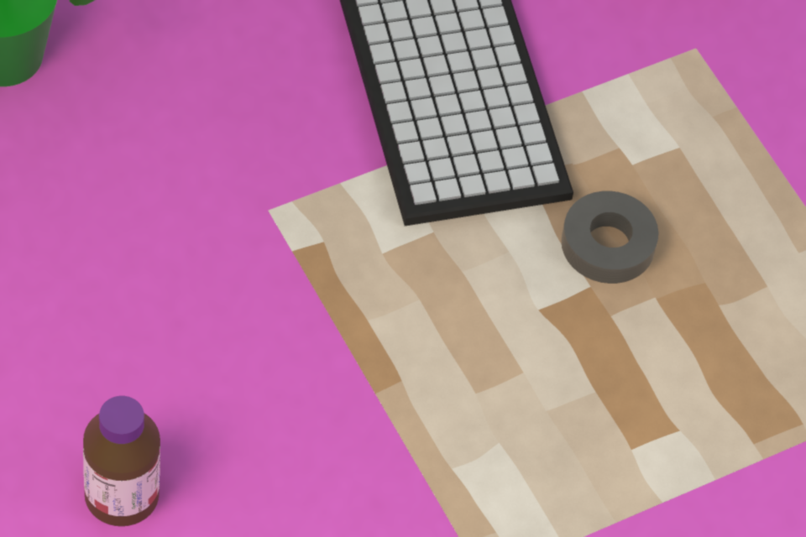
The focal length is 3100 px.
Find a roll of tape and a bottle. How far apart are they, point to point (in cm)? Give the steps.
Roll of tape: pixel (603, 257), depth: about 228.5 cm
Bottle: pixel (121, 463), depth: about 208.8 cm
Offset across the image: about 36.5 cm
Depth offset = 228.5 - 208.8 = 19.7 cm
Total distance = sqrt(offset across the image^2 + depth offset^2) = sqrt(36.5^2 + 19.7^2) = 41.5 cm
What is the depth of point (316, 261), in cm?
228.7
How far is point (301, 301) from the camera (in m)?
2.267
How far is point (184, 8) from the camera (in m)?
2.407
